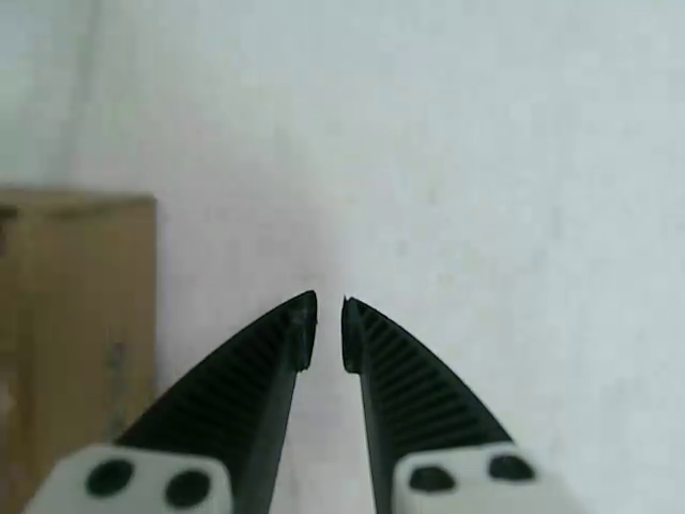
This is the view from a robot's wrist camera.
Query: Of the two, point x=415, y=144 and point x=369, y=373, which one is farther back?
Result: Point x=415, y=144.
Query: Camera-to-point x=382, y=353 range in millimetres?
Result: 111 millimeters.
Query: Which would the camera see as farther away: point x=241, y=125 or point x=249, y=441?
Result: Point x=241, y=125.
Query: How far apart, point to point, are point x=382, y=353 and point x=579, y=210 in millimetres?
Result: 90 millimeters.
